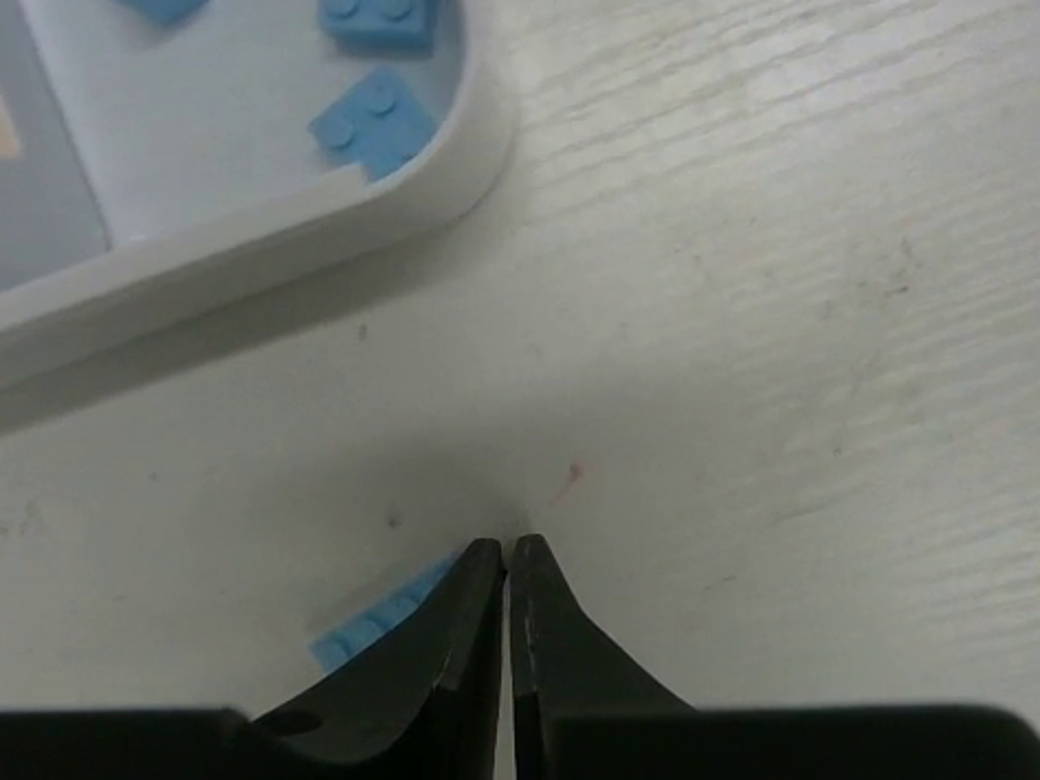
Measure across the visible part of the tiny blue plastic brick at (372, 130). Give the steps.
Physical size ≈ 1.5 cm
Opposite edges: (337, 159), (414, 97)
Apparent size = √((414 - 337)² + (159 - 97)²) = 99 px
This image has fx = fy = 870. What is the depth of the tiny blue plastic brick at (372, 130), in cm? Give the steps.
Distance from the camera = focal length · physical size / apparent size = 870 · 1.5 / 99 = 13.2 cm
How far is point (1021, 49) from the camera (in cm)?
13.2
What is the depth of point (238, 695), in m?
0.161
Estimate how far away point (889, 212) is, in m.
0.138
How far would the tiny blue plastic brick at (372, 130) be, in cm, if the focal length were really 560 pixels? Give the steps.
Distance from the camera = focal length · physical size / apparent size = 560 · 1.5 / 99 = 8.5 cm
